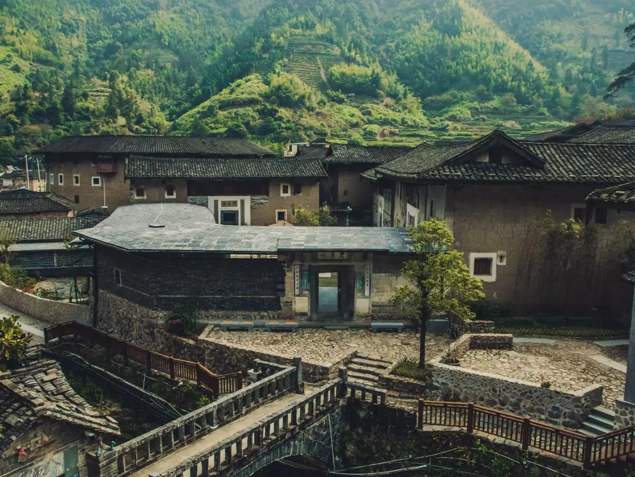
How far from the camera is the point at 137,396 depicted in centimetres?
1846

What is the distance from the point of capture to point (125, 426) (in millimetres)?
18310

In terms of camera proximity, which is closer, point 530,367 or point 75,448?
point 75,448

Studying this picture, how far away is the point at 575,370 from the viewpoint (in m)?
15.3

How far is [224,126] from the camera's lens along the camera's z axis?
72854 millimetres

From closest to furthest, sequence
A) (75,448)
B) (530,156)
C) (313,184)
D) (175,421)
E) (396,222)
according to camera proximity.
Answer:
(75,448), (175,421), (530,156), (396,222), (313,184)

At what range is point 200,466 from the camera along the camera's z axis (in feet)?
36.8

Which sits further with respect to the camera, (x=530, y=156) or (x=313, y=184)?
(x=313, y=184)

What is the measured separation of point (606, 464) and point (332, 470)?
20.8 feet

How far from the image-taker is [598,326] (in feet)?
63.2

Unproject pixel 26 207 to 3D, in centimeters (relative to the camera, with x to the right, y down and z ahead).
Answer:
(-1966, -208, 3906)

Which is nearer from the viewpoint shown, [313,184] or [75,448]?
[75,448]

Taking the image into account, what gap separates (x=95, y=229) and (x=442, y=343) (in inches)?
576

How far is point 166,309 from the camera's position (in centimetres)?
2000

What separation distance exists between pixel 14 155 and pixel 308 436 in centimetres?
7528

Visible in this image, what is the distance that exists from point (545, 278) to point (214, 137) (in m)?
34.8

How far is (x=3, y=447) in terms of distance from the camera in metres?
7.71

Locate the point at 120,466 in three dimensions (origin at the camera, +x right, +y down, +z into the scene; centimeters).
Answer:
(-374, 434, 1087)

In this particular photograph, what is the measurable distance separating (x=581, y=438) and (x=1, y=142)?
268 feet

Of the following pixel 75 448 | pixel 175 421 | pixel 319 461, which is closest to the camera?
pixel 75 448

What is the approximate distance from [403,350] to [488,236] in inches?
216

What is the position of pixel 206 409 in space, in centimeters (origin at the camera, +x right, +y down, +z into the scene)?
(-246, 377, 1259)

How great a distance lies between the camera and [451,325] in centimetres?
1884
